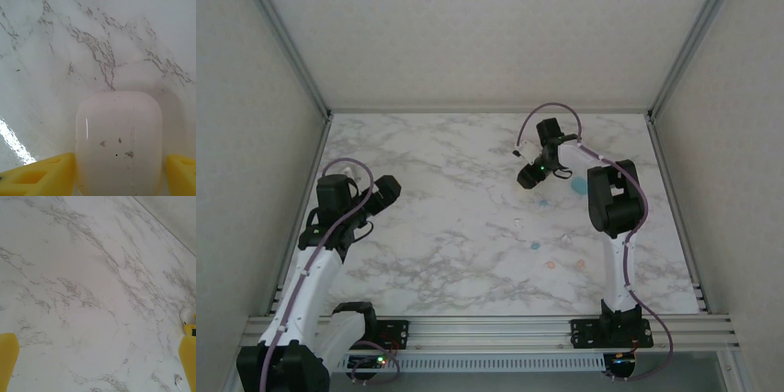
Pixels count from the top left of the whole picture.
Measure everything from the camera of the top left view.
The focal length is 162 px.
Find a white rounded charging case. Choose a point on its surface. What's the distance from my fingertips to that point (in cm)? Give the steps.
Where the fingertips would meet: at (120, 160), depth ≈ 9.3 cm
White rounded charging case: at (118, 142), depth ≈ 7.8 cm
Forward = object depth − fingertip depth = 7.8 − 9.3 = -1.5 cm
Right of the fingertips ≈ -0.1 cm
Down from the fingertips ≈ -1.5 cm
Straight-line distance = √(forward² + right² + down²) = √((-1.5)² + (-0.1)² + (-1.5)²) = 2.1 cm
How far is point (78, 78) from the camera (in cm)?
9.7
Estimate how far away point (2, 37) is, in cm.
9.9
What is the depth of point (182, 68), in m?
0.094
